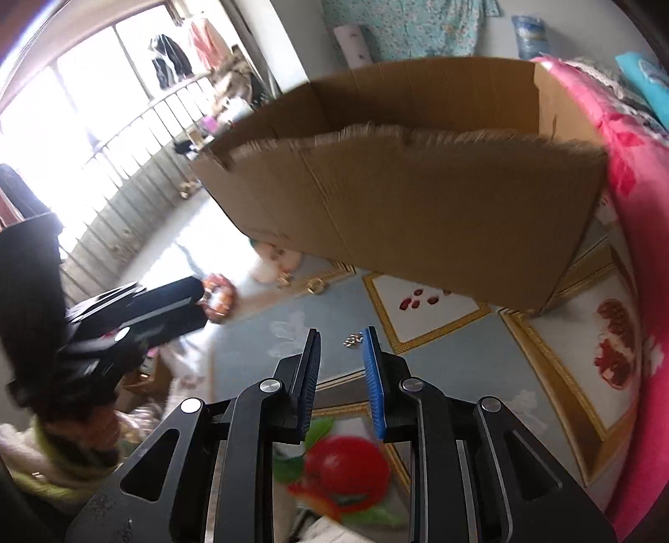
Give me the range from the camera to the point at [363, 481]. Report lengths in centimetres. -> 11.0 centimetres.
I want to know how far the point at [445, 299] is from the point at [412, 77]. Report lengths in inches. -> 9.8 inches.
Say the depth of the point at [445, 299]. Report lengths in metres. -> 0.163 metres.
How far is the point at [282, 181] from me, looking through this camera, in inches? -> 6.1 inches.
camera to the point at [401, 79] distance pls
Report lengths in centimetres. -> 23.1 centimetres.
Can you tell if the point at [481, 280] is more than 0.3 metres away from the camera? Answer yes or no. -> No.
